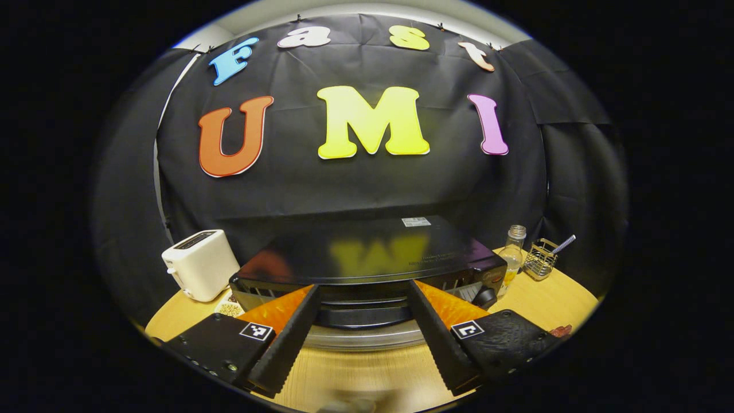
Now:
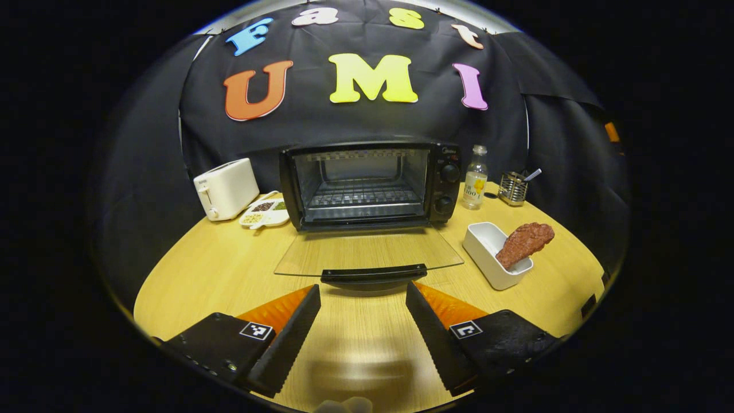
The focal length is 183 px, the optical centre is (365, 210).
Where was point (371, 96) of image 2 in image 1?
[372, 148]
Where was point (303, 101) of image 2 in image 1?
[285, 155]
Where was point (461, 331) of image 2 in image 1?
on the gripper
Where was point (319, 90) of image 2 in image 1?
[305, 140]
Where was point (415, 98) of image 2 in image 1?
[426, 149]
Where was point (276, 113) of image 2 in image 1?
[254, 171]
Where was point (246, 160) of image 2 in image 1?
[221, 234]
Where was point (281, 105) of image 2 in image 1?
[258, 160]
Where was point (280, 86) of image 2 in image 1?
[258, 133]
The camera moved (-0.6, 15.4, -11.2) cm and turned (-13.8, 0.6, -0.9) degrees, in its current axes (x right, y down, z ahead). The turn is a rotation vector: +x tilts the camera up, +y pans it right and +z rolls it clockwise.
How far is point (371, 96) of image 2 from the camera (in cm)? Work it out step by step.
In image 1: (372, 148)
Lens distortion: too large to triangulate
Depth by eye ≈ 52.3 cm
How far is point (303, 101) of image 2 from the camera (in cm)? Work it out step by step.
In image 1: (285, 155)
Lens distortion: too large to triangulate
Depth by eye ≈ 50.4 cm
